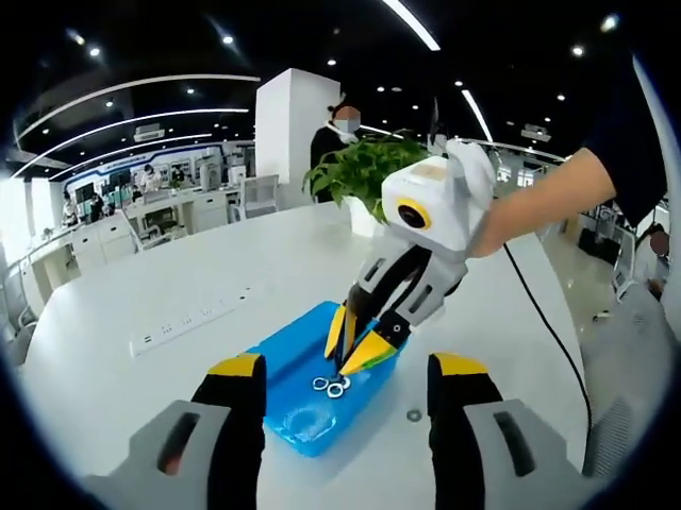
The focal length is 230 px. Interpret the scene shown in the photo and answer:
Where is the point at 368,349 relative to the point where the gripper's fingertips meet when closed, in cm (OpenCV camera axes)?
(1.5, 1.2, 4.5)

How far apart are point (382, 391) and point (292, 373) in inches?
4.21

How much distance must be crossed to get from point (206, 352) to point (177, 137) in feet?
20.55

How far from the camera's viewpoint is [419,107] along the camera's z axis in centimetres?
401.4

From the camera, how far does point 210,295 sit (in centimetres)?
37.9

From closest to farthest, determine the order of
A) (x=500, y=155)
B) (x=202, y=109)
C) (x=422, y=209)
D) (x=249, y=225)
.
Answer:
(x=422, y=209) → (x=249, y=225) → (x=202, y=109) → (x=500, y=155)

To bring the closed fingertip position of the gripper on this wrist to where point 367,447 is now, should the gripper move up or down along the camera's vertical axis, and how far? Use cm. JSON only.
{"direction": "down", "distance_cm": 11.9}

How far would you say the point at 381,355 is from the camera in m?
0.16

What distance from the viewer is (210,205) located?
2.13 m

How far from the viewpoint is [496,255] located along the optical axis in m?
0.57

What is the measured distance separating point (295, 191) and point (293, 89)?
5.085 ft

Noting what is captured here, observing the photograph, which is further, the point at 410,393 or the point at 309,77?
the point at 309,77

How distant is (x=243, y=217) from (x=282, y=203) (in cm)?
80.9

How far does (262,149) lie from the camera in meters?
3.12

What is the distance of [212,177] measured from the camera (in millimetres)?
2683

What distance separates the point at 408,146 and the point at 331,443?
2.290 ft

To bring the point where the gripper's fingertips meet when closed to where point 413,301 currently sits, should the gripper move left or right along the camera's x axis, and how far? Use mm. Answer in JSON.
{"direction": "right", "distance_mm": 49}

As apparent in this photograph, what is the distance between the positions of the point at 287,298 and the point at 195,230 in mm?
2397

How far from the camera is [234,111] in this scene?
3813 millimetres

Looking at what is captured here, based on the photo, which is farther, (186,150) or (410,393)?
(186,150)

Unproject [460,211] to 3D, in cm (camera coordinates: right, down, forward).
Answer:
(7.5, -2.9, 13.1)

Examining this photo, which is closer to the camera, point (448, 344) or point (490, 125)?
point (448, 344)

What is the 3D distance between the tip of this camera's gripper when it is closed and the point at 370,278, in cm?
8.9

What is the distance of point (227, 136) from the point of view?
4657mm

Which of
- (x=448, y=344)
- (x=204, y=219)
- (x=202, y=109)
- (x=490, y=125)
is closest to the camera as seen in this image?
(x=448, y=344)

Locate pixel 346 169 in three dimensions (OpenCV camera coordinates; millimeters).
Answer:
(4, -243, 597)

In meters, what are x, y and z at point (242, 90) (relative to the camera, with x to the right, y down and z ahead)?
(-1.939, -3.130, 3.058)
